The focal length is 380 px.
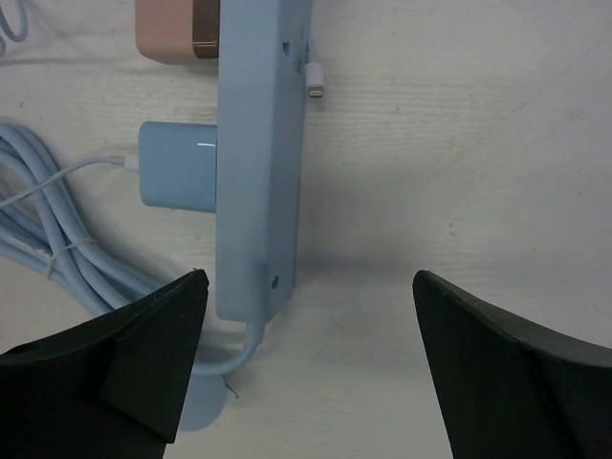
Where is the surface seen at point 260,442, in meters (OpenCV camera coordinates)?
(-0.035, 0.136, 0.245)

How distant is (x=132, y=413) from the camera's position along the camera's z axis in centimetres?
8.9

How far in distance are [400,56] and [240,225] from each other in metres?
0.117

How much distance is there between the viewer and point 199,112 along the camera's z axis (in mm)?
206

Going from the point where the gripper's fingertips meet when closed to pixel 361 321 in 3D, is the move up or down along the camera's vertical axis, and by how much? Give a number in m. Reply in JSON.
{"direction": "down", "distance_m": 0.033}

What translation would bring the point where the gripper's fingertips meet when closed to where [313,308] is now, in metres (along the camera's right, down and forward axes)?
(0.001, 0.025, 0.073)

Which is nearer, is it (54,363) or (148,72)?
(54,363)

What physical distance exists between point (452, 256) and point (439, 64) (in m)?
0.101

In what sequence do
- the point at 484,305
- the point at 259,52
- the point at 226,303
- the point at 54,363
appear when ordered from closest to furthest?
the point at 54,363 < the point at 484,305 < the point at 259,52 < the point at 226,303

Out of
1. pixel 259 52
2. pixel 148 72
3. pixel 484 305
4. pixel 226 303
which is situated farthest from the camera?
pixel 148 72

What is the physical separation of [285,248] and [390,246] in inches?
2.33

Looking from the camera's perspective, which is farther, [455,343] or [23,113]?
[23,113]

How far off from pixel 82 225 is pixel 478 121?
22.7cm

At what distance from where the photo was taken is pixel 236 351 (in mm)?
234

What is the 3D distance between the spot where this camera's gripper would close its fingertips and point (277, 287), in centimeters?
4.4

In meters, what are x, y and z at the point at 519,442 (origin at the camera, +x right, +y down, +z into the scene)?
(0.042, 0.042, 0.076)

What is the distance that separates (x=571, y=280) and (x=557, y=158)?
0.220 feet

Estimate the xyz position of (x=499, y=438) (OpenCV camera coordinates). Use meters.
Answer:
(0.041, 0.045, 0.082)

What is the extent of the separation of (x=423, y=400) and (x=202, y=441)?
0.486 feet

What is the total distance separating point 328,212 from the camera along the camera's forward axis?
0.688 feet

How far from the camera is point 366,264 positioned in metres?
0.213

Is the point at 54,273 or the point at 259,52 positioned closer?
the point at 259,52

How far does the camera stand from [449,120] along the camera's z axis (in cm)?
19.3

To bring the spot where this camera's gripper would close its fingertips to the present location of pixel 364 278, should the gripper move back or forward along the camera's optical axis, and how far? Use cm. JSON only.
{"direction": "forward", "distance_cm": 6.6}

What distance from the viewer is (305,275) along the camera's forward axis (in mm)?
219

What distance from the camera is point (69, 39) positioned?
0.206 meters

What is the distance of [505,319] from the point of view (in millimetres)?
95
